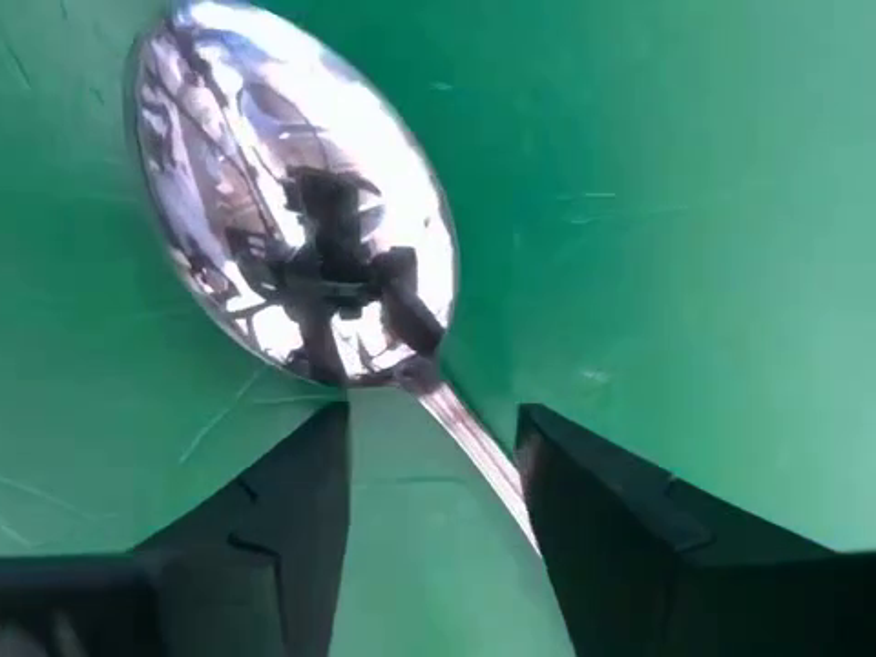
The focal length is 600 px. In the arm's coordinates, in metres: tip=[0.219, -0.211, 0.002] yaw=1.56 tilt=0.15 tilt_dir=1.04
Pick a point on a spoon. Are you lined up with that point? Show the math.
Spoon: at (305, 219)
Where the gripper would land: (440, 400)
Error right in the picture ≈ -0.024 m
Error up in the picture ≈ 0.040 m
Picture right, in the arm's axes = (cos(yaw), sin(yaw)) = (cos(1.56), sin(1.56)) = (0.011, 1.000)
Picture up, in the arm's axes = (-sin(yaw), cos(yaw)) = (-1.000, 0.011)
Move = error right * picture right + error up * picture up = -0.024 * (0.011, 1.000) + 0.040 * (-1.000, 0.011) = (-0.040, -0.024) m
New position = tip + move = (0.219, -0.211) + (-0.040, -0.024) = (0.179, -0.235) m
Length of the move = sqrt((-0.040)^2 + (-0.024)^2) = 0.047 m
Lined up (within 0.02 m)? 0.047 >= 0.02, so no
